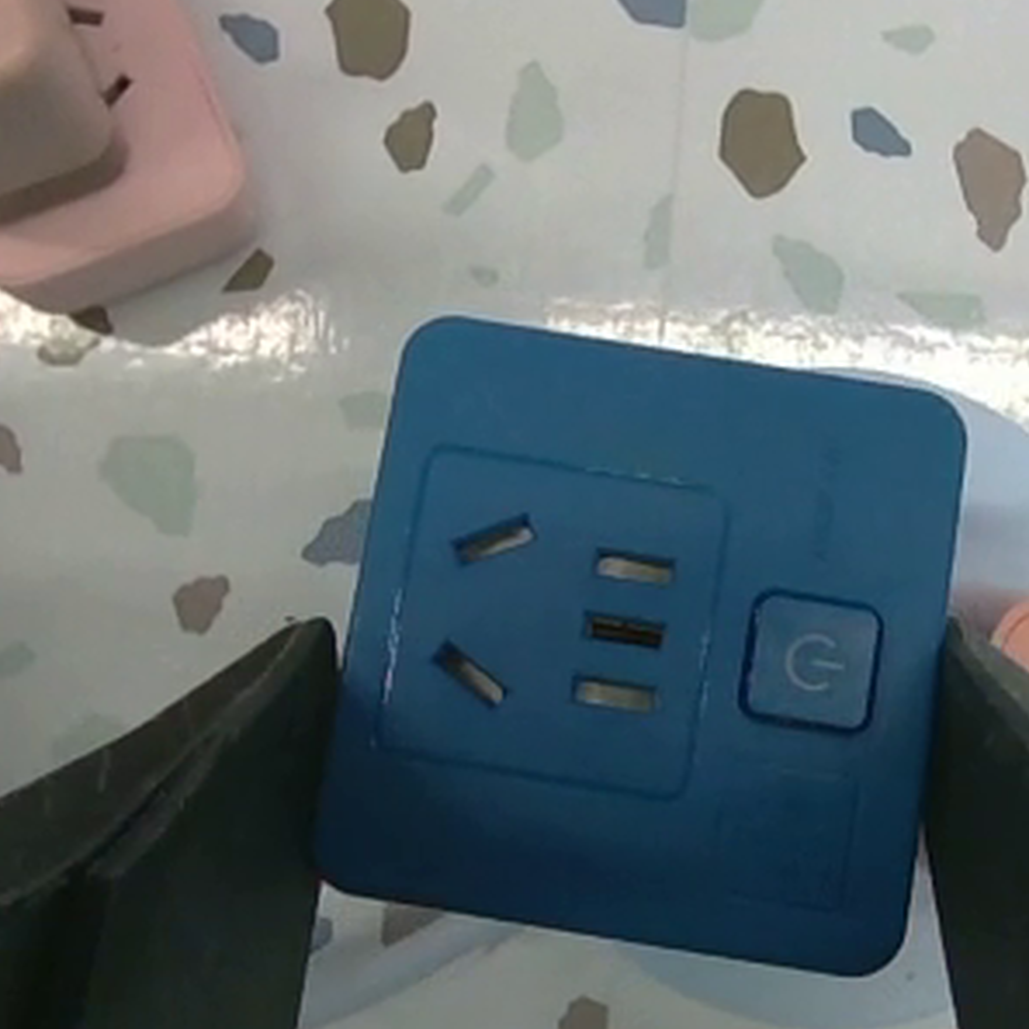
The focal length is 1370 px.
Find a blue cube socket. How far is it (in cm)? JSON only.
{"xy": [639, 701], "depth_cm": 13.3}
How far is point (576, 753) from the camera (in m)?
0.133
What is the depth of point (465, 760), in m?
0.133
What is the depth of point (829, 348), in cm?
23.6
